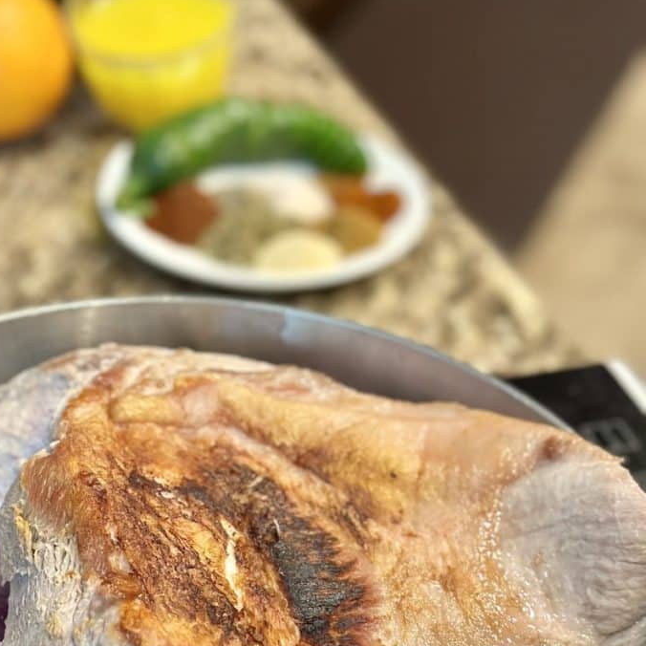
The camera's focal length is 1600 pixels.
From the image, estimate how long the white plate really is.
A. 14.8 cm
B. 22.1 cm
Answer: A
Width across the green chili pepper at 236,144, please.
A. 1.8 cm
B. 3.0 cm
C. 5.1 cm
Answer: B
